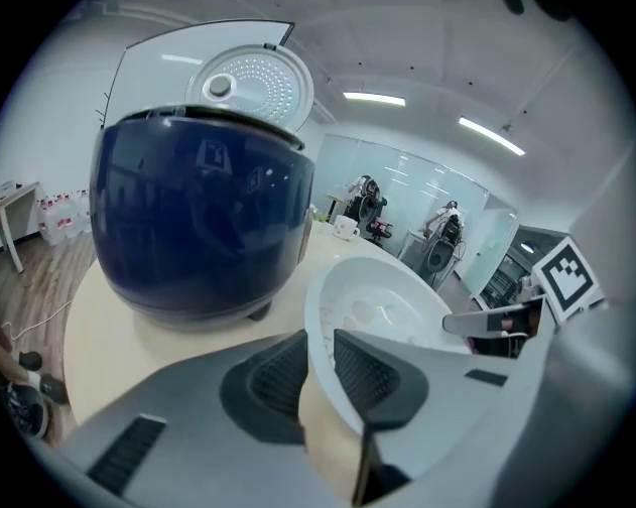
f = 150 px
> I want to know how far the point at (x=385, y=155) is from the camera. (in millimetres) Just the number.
3135
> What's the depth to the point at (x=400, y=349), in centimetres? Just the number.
6.5
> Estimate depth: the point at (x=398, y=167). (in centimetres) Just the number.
306.8
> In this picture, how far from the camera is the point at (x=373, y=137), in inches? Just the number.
123.8
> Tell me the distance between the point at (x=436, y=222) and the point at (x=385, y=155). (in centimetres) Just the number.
215.1
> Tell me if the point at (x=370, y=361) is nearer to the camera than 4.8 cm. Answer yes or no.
no
